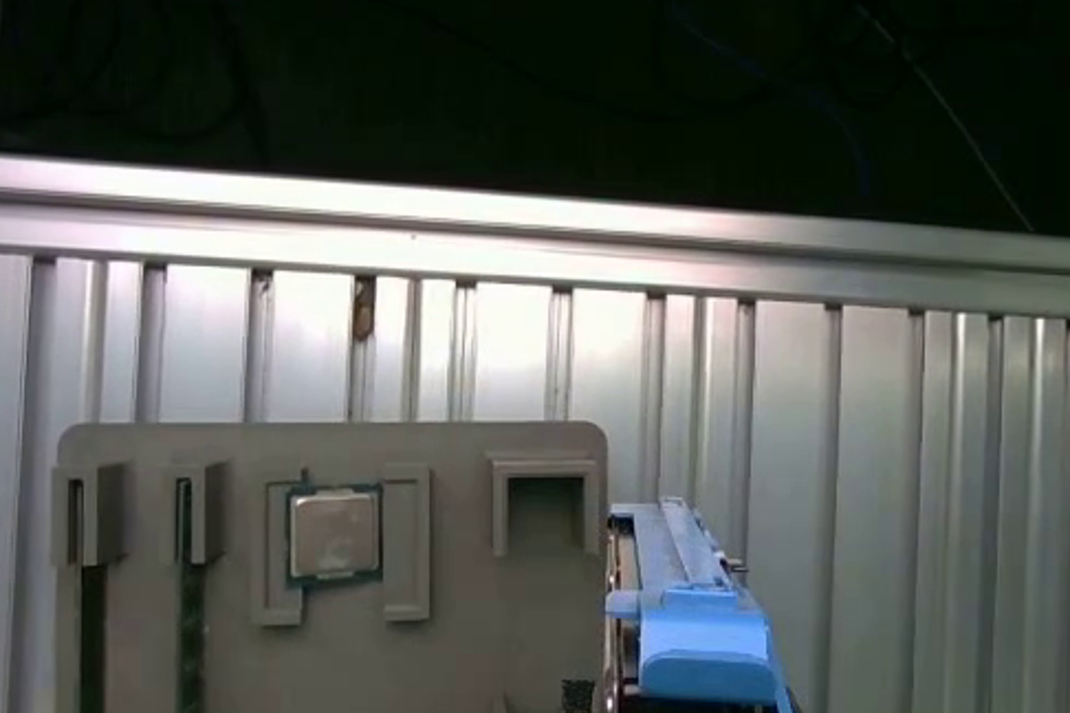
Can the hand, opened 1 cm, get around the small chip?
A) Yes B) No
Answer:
B)
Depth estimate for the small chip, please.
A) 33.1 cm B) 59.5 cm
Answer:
A)
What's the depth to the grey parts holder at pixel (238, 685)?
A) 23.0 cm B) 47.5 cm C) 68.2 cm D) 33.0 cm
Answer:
D)
